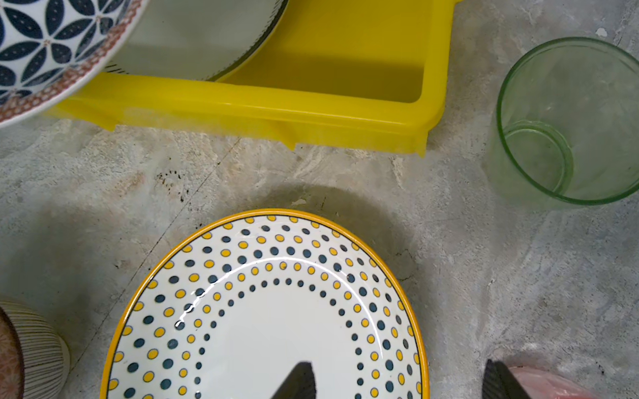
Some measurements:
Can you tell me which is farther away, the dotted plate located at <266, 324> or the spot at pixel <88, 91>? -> the dotted plate located at <266, 324>
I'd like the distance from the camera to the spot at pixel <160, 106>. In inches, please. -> 8.4 in
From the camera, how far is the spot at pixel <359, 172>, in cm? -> 26.6 cm
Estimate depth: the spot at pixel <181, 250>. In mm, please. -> 256 mm
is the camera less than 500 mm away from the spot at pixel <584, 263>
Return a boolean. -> true
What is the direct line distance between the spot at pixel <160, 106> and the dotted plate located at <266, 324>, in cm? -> 14.7 cm
